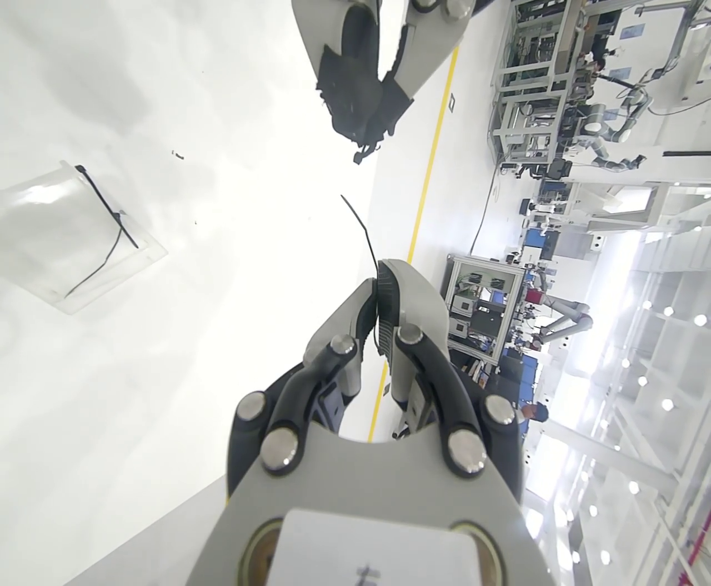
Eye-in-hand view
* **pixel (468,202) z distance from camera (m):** 3.4
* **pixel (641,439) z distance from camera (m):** 4.3
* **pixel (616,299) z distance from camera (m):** 4.9
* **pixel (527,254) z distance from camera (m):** 5.9
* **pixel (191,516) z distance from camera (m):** 0.5
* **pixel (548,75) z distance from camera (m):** 2.9
